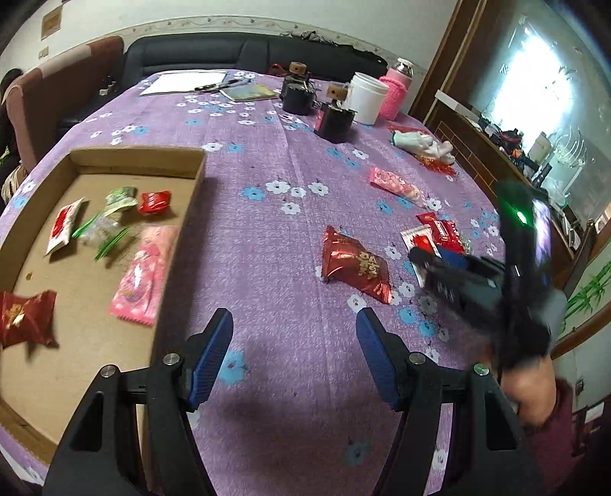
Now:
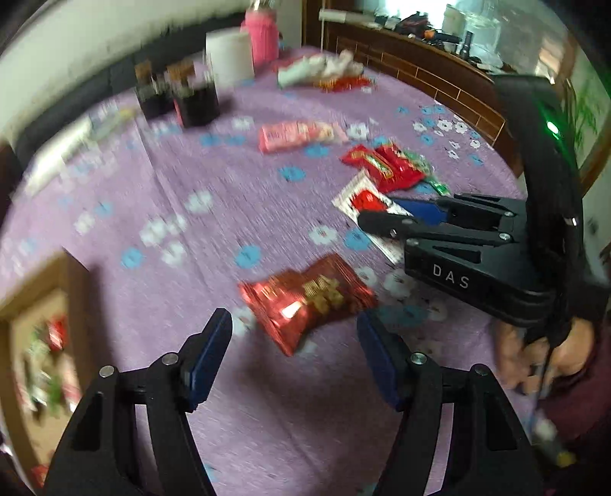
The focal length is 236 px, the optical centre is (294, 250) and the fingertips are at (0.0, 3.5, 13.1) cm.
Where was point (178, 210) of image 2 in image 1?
[302, 185]
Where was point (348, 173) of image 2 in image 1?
[418, 225]
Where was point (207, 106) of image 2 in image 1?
[342, 129]
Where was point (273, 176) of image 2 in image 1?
[373, 202]
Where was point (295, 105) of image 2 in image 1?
[400, 163]
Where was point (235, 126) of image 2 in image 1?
[354, 154]
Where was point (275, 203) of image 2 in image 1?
[369, 218]
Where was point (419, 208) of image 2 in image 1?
[449, 254]
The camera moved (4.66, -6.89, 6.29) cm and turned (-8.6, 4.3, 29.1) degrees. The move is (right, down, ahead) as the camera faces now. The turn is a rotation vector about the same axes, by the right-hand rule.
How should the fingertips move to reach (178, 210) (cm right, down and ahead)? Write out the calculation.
Same point in image 1: (302, 185)
Lens distortion: too large to triangulate
Depth ≈ 19.3 cm
Right of the camera ≈ -10.5 cm
Down from the camera ≈ -3.7 cm
From the fingertips = (right, down, depth) − fingertips = (-10.5, -3.7, 19.3) − (0.0, 3.5, 13.1) = (-10.5, -7.2, 6.2) cm
Between the fingers? no
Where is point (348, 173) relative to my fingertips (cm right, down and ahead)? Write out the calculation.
Same point in image 1: (418, 225)
Lens distortion: too large to triangulate
Depth ≈ 21.5 cm
Right of the camera ≈ 5.2 cm
Down from the camera ≈ -7.4 cm
From the fingertips = (right, down, depth) − fingertips = (5.2, -7.4, 21.5) − (0.0, 3.5, 13.1) = (5.2, -10.9, 8.4) cm
Between the fingers? no
